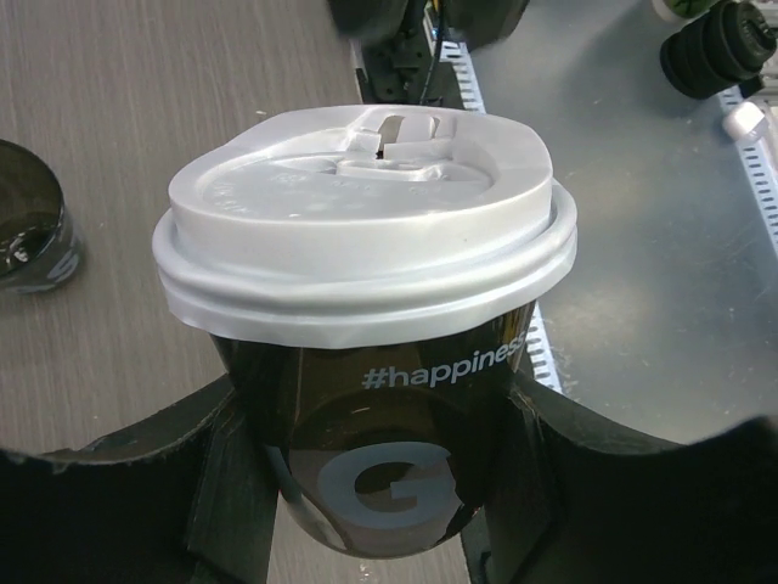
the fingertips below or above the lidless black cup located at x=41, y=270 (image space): below
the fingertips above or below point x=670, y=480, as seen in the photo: above
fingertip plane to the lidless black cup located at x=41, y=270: 0.116 m
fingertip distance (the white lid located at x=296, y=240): 0.085 m
